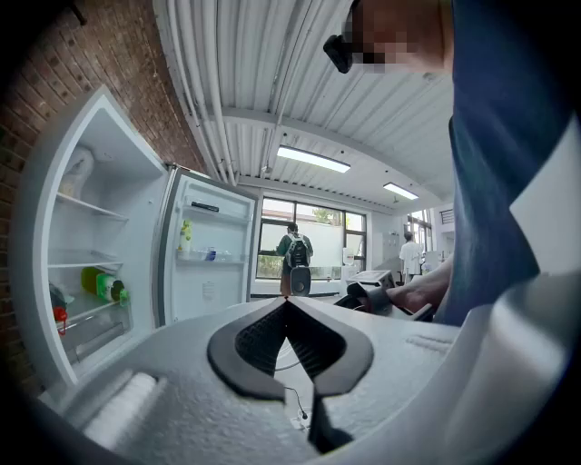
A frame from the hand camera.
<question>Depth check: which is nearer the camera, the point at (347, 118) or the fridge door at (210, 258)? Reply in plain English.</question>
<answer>The fridge door at (210, 258), by the look of it.</answer>
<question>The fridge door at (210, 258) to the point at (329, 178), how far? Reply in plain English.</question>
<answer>Roughly 297 centimeters in a straight line.</answer>
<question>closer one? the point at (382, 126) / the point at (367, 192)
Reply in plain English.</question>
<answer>The point at (382, 126) is nearer.</answer>
